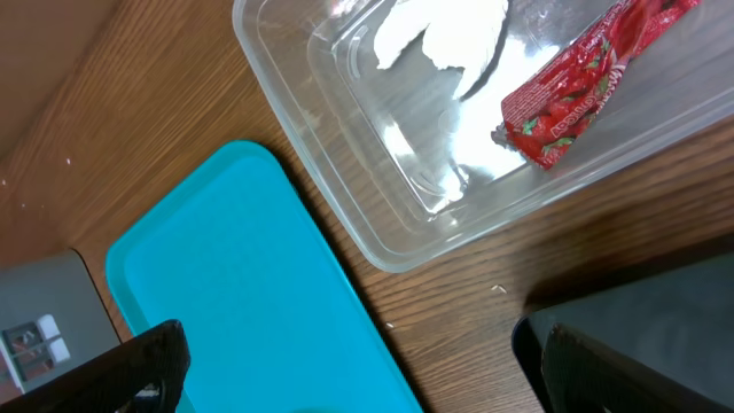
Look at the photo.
### Is point (524,24) set back farther from the camera than point (259,350)? Return a boolean.
false

### Depth of point (40,219) from the viewer? Reply in plain English.
It's about 520 mm away.

### Would you say point (643,169) lies more than 120 mm from where the camera is? Return a boolean.
true

### Measure how far point (200,252) and point (177,243) are from each other. Reply in plain English.
Close to 34 mm.

### How far into the scene is point (200,252), counting from the camera? Reply in plain English.
401 mm from the camera.

### Point (177,243): less than 180 mm from camera? Return a boolean.
false

